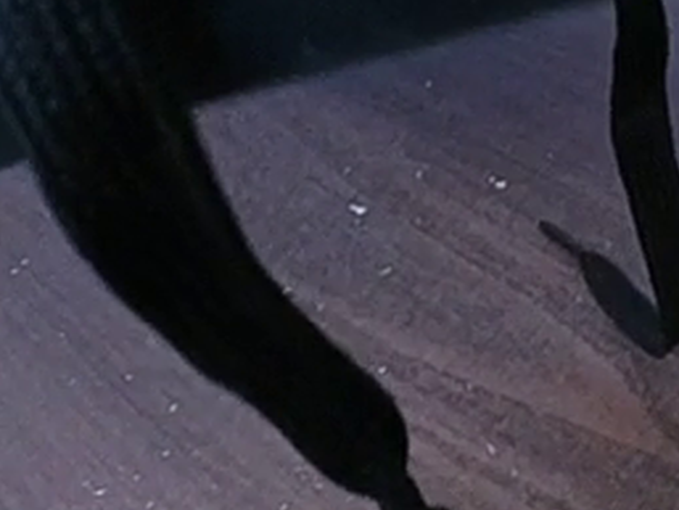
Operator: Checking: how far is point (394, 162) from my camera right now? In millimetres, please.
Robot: approx. 304 millimetres
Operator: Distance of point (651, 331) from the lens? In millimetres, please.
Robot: approx. 239 millimetres
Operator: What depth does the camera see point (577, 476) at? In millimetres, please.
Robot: approx. 226 millimetres
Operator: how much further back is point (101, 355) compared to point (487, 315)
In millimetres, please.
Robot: approx. 42 millimetres
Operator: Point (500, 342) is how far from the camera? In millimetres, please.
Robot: approx. 255 millimetres
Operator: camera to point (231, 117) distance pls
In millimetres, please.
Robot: approx. 343 millimetres
